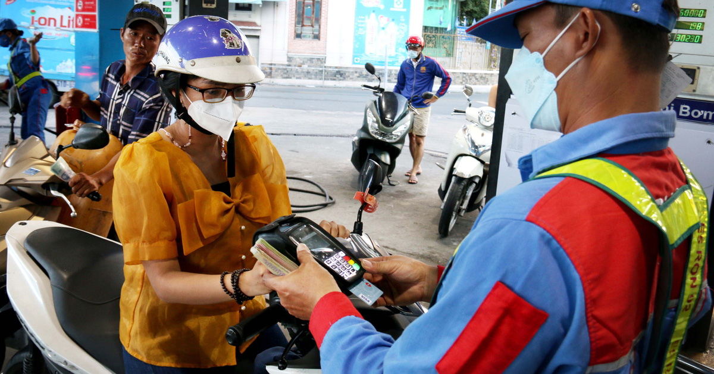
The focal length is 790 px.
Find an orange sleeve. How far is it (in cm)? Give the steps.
Position in the image: (143, 205)
Opposite edges: (137, 143), (149, 259)
Apparent size = √((149 - 137)² + (259 - 143)²) = 117 px
Actual size ≈ 22.1 cm
Distance from the camera = focal length × actual size / apparent size = 790 × 22.1 / 117 = 149.2 cm
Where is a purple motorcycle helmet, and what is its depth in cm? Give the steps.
Position in the image: (204, 61)
Opposite edges: (200, 16), (228, 175)
Apparent size = √((228 - 200)² + (175 - 16)²) = 161 px
Actual size ≈ 33.2 cm
Distance from the camera = focal length × actual size / apparent size = 790 × 33.2 / 161 = 162.9 cm
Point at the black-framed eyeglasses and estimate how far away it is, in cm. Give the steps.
Position in the image: (224, 93)
Opposite edges: (187, 86), (254, 89)
Apparent size = √((254 - 187)² + (89 - 86)²) = 67 px
Actual size ≈ 14.2 cm
Distance from the camera = focal length × actual size / apparent size = 790 × 14.2 / 67 = 167.4 cm
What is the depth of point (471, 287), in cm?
102.6
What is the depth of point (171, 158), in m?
1.570
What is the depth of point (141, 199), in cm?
149.1
